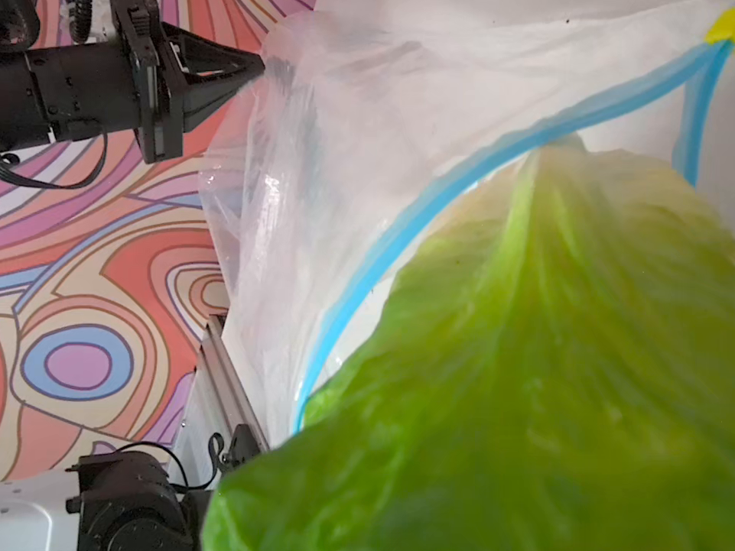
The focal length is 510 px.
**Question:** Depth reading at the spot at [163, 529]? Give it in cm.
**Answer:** Roughly 38.4 centimeters from the viewpoint.

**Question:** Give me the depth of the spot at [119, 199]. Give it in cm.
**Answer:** 60.0 centimeters, roughly.

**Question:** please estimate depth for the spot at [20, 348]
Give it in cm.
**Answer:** Its depth is about 60.3 centimeters.

